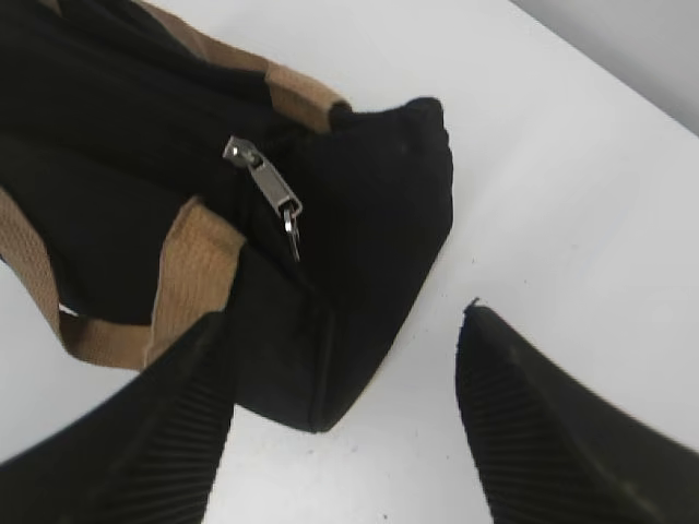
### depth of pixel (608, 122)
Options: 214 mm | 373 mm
373 mm

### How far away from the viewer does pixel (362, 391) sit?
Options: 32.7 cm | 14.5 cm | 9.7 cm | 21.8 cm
32.7 cm

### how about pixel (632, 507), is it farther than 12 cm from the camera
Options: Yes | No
No

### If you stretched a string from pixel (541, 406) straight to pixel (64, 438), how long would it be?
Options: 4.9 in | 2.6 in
2.6 in

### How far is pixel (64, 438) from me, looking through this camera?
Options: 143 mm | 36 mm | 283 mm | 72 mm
72 mm

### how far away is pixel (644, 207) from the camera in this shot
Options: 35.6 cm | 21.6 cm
35.6 cm

